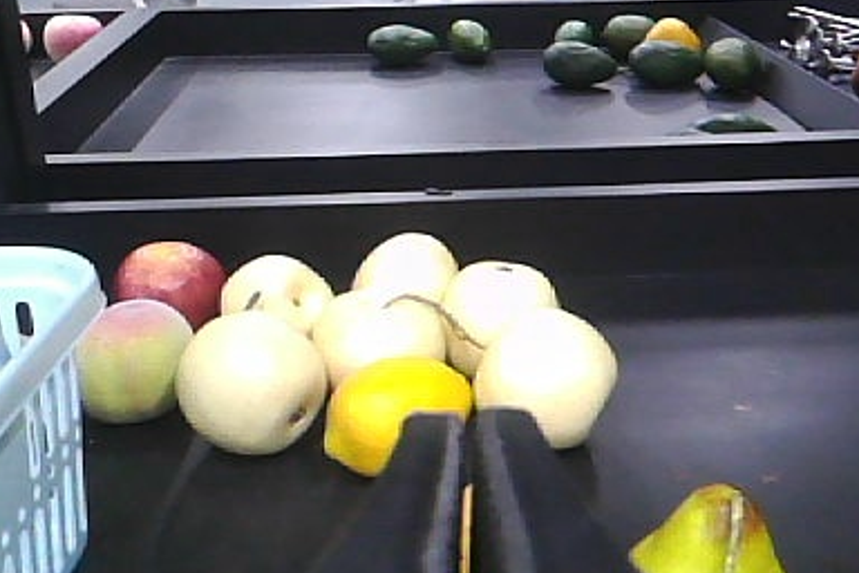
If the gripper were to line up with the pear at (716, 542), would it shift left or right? Right, as far as I can tell.
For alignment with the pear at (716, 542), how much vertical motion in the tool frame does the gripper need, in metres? It's 0.213 m down.
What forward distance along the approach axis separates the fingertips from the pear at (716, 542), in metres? The pear at (716, 542): 0.269 m.
